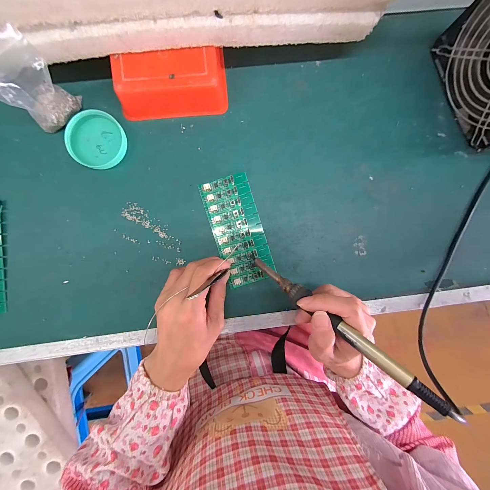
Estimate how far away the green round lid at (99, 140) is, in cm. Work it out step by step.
Edge pixels: (64, 140), (127, 140)
Physical size ≈ 7.8 cm
Size in the image = 127 - 64 = 63 px
Focal length ≈ 220 px
Distance from the camera = focal length * physical size / size in the image = 220 * 7.8 / 63 = 27.2 cm
